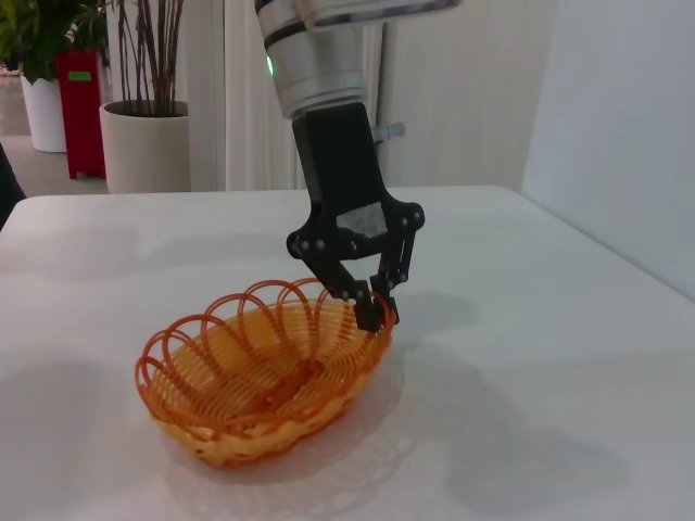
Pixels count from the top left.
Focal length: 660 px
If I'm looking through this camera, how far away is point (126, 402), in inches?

15 inches

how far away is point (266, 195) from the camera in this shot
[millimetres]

779 millimetres

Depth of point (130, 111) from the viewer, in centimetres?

248 centimetres

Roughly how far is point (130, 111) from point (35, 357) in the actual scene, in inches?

88 inches

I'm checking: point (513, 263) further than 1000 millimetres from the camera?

no

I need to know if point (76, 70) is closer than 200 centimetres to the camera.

no

